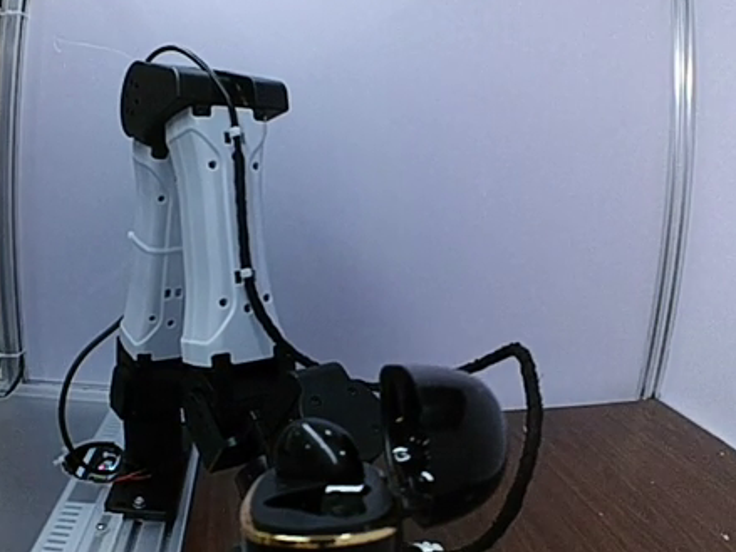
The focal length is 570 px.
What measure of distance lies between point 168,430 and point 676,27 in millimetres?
952

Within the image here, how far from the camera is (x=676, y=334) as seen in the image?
85.4 centimetres

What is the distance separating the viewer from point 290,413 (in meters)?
0.331

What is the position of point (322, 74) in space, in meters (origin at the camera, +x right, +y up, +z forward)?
(-0.057, 0.264, 0.716)

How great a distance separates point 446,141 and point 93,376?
1.942ft

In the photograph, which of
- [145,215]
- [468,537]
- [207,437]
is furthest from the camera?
[468,537]

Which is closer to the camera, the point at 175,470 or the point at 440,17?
the point at 175,470

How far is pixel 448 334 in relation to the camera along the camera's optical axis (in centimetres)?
81.0

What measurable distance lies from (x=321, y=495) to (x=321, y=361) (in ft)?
2.373

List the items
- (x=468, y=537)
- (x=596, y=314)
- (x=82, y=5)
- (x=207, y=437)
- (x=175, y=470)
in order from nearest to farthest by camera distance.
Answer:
(x=207, y=437) < (x=468, y=537) < (x=175, y=470) < (x=82, y=5) < (x=596, y=314)

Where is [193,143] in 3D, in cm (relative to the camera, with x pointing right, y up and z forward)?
(-11.6, 8.9, 36.1)

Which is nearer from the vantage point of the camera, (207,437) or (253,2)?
(207,437)

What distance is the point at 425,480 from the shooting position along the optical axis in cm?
6.8

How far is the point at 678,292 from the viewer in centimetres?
85.3

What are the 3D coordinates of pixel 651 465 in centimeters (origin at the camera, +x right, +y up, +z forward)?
(35.8, -23.5, 62.8)

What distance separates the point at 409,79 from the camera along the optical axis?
0.738 m

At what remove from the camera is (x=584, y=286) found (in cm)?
84.1

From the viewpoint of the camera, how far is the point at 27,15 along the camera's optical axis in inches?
24.50

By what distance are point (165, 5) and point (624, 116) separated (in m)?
0.692

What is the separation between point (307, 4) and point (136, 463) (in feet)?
1.969

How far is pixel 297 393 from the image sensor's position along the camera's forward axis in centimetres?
32.1

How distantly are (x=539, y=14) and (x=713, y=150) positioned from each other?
343mm
